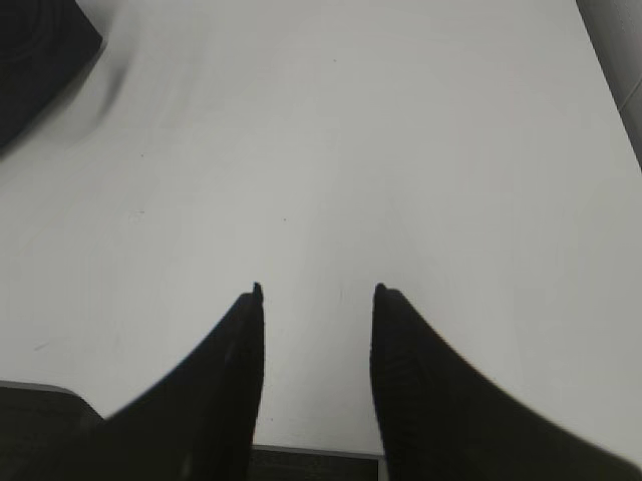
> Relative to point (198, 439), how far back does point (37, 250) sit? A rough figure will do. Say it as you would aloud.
twelve inches
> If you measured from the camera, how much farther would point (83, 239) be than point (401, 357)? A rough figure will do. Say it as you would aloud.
twelve inches
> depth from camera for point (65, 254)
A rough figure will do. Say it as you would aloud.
fifteen inches
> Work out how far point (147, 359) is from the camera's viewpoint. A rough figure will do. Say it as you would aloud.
thirteen inches
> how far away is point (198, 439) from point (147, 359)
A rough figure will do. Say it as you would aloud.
twelve inches
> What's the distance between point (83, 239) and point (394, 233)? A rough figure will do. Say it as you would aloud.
ten inches
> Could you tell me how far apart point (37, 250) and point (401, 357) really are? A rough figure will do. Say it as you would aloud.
fourteen inches
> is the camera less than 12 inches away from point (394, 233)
no
